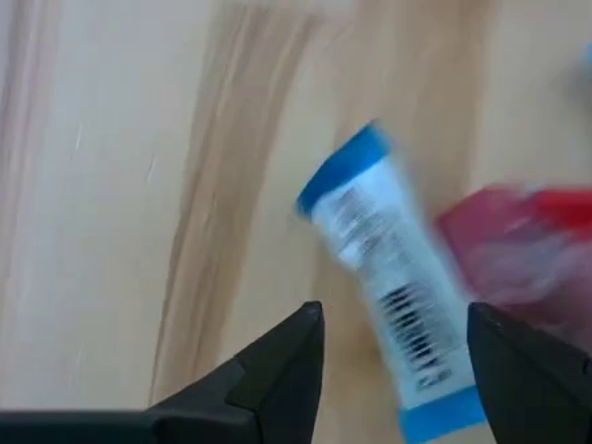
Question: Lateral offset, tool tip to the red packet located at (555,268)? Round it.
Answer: right 5 cm

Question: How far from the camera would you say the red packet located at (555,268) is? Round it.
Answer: 14 cm

